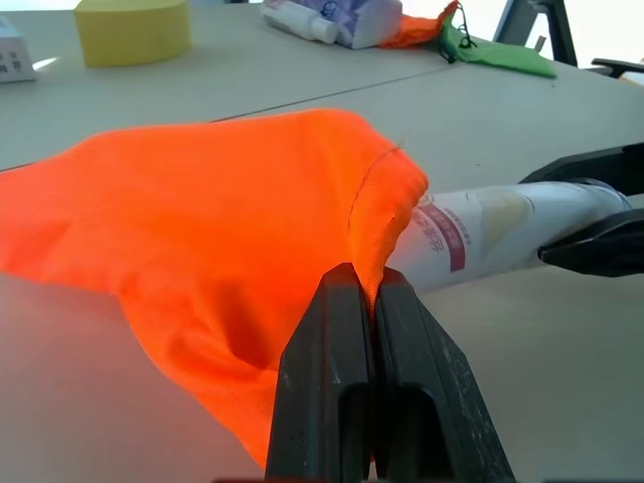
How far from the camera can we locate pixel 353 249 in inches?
3.73

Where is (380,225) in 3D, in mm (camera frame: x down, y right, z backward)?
(-5, 14, -92)

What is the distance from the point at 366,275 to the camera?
0.09 meters

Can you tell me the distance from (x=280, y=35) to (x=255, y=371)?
1.812ft

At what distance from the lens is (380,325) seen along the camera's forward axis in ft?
0.23

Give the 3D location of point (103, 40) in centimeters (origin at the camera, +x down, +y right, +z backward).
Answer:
(-19.5, -20.5, -36.8)

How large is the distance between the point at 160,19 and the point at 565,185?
406 mm

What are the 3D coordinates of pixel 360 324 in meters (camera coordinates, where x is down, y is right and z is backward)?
(0.014, 0.007, -0.072)

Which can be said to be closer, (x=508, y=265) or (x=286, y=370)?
(x=286, y=370)

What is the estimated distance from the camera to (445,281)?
13.3cm

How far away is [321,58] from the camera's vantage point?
0.48m

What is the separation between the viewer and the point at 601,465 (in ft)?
0.45

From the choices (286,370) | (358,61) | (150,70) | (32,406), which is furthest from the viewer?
(358,61)

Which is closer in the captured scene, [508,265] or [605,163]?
[508,265]

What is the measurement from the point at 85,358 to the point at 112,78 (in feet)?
1.03

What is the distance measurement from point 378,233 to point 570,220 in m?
0.10

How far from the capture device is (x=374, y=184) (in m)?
0.10

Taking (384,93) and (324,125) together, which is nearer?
(324,125)

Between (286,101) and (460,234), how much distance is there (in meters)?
0.28

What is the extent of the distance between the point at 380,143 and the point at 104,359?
120 millimetres

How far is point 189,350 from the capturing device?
0.12 meters

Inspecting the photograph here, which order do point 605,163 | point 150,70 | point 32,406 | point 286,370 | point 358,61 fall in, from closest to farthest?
point 286,370 < point 32,406 < point 605,163 < point 150,70 < point 358,61

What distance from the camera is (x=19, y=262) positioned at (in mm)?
161
